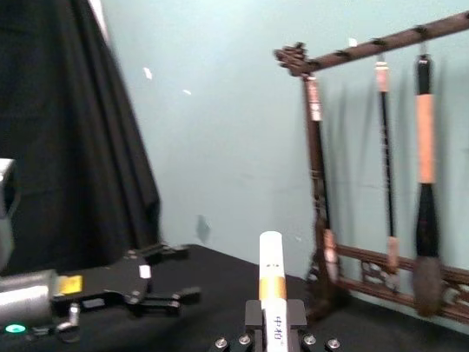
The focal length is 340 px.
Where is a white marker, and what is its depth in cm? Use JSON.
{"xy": [273, 296], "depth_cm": 15.7}
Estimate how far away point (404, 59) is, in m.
0.384
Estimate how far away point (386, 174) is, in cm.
35.9
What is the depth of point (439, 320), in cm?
42.3
